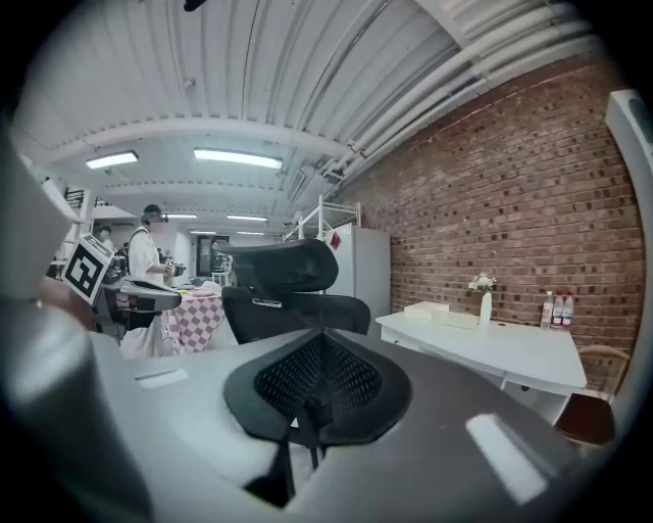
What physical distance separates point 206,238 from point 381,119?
6151 millimetres

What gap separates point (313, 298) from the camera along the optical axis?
384 mm

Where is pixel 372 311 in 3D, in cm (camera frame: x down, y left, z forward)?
(56.4, -49.0, 149.3)

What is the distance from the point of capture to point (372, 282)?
1497 mm

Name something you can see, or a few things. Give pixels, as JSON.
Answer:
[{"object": "desk", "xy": [491, 343]}, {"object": "chair", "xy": [282, 269]}]

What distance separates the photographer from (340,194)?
2.800 metres

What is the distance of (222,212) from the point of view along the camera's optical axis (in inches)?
172.17

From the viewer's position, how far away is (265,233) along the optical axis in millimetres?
5205

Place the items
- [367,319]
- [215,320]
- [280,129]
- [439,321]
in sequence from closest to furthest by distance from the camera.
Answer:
[367,319] < [439,321] < [215,320] < [280,129]

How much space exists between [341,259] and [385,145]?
1.406 metres

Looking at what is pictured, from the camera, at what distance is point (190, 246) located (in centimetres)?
448.4

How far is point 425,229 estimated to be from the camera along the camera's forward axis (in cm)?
129.8

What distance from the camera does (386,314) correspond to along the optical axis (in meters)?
1.587

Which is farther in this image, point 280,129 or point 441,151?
point 280,129

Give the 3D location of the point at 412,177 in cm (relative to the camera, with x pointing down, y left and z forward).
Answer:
(-83.4, -92.5, 139.7)

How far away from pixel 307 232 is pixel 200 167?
2.680 meters

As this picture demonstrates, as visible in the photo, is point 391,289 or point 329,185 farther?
point 329,185

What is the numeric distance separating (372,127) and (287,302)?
183.5 cm
